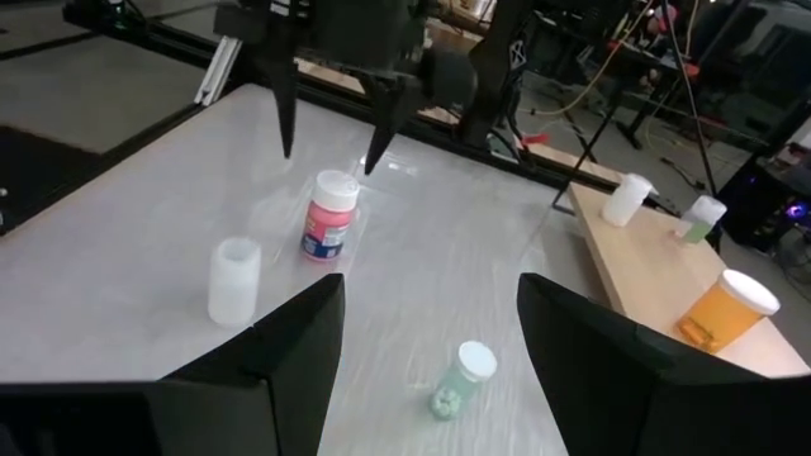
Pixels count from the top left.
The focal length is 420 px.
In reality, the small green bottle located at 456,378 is 2.3 centimeters wide.
